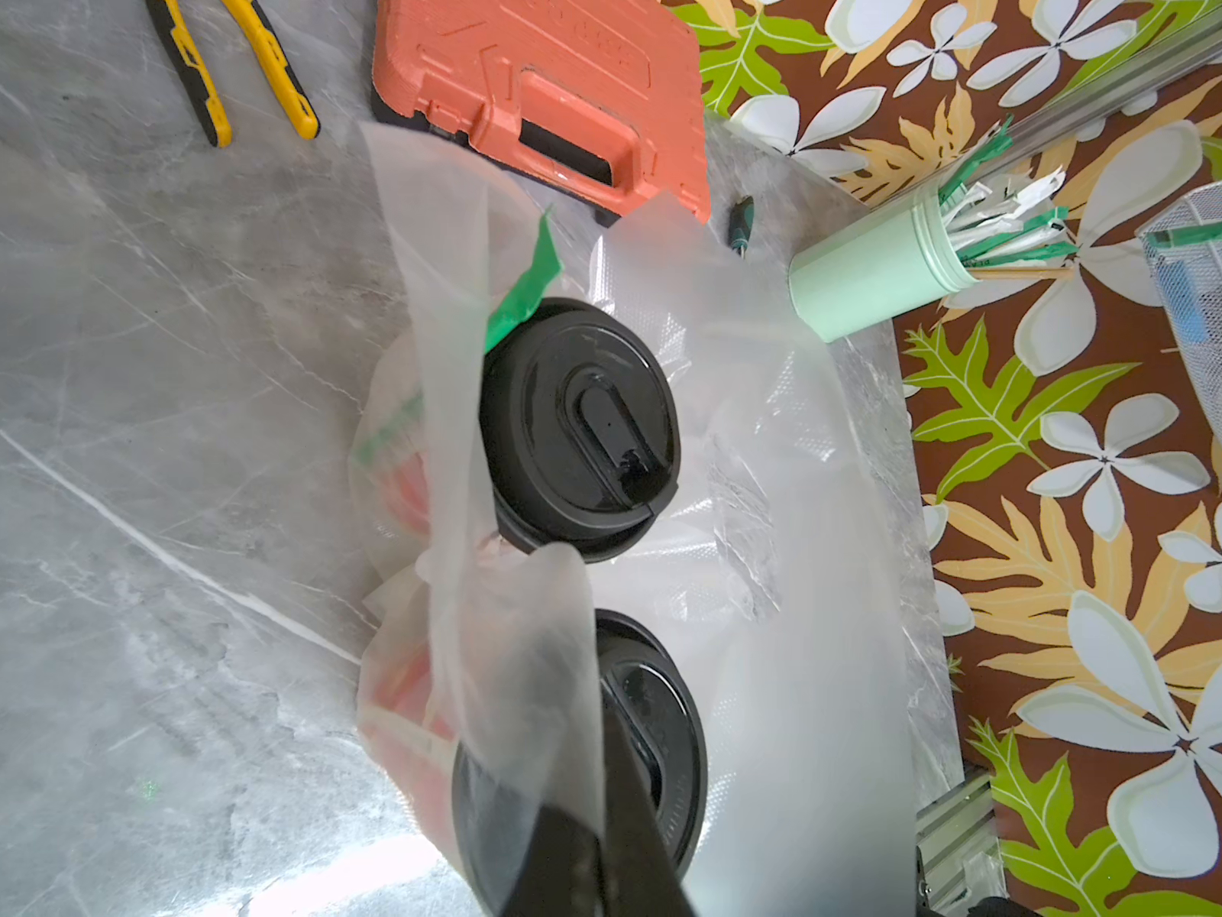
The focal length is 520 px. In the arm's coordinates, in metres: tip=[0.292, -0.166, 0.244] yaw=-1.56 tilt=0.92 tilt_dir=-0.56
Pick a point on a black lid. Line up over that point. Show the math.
Black lid: at (580, 434)
Where the gripper would land: (346, 653)
Gap right in the image ~ 0.029 m
Gap up in the image ~ 0.074 m
Image right, in the arm's axes = (cos(yaw), sin(yaw)) = (cos(-1.56), sin(-1.56)) = (0.011, -1.000)
Image up, in the arm's axes = (-sin(yaw), cos(yaw)) = (1.000, 0.011)
Move = gap right * image right + gap up * image up = 0.029 * (0.011, -1.000) + 0.074 * (1.000, 0.011) = (0.074, -0.028) m
New position = tip + move = (0.292, -0.166) + (0.074, -0.028) = (0.366, -0.194) m
Distance to move = sqrt(0.074**2 + (-0.028)**2) = 0.079 m
Lined up to begin with (within 0.02 m)? 0.079 >= 0.02, so no
